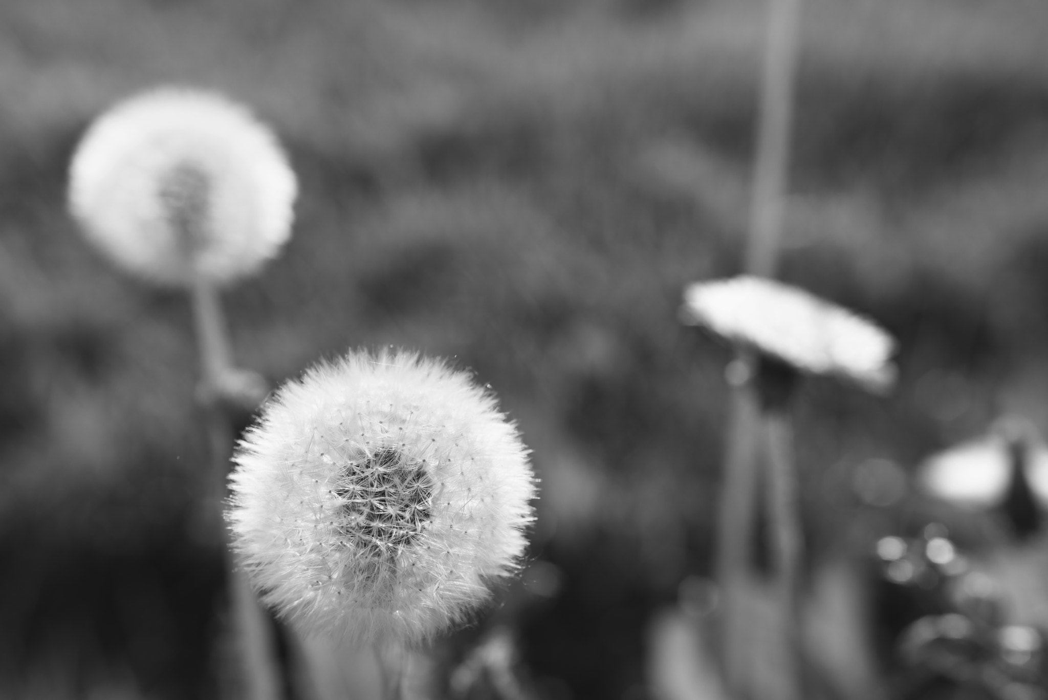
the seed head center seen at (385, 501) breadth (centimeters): 1.4
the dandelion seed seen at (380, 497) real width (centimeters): 4.4
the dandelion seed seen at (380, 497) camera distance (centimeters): 22.4
